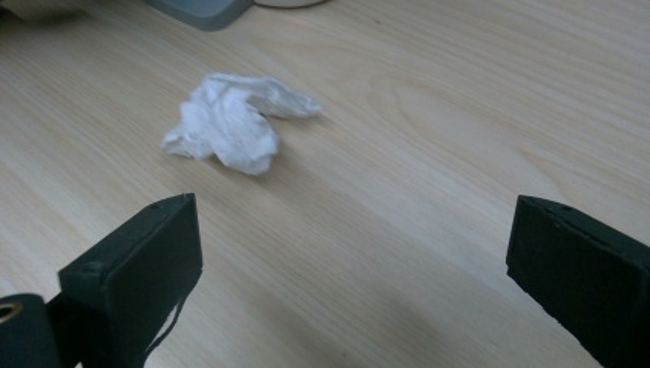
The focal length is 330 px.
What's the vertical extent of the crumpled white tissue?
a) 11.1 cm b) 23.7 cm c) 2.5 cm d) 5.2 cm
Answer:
c
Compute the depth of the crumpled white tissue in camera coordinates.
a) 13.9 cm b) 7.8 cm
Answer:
a
